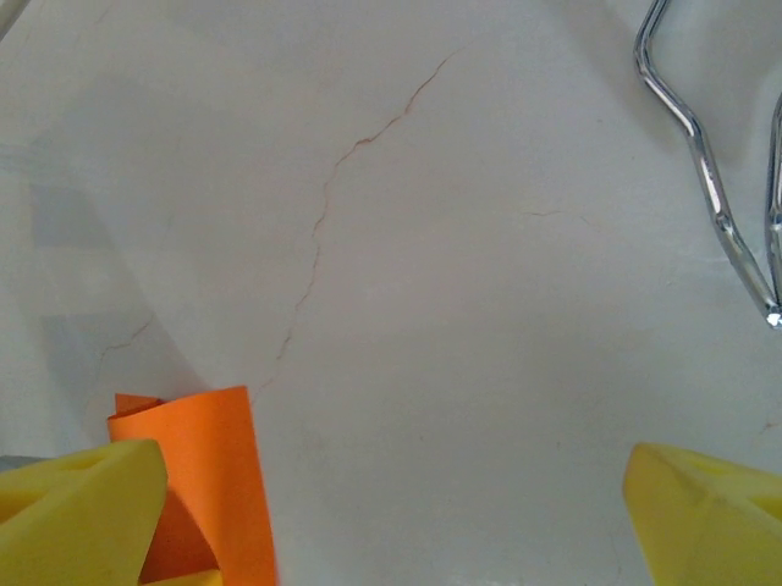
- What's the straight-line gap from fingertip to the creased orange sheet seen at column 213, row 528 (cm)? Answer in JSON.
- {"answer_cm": 20.5}
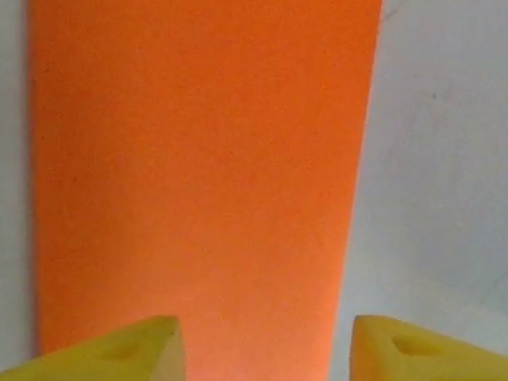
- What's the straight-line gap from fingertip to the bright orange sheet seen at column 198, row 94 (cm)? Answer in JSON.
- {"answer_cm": 6.7}
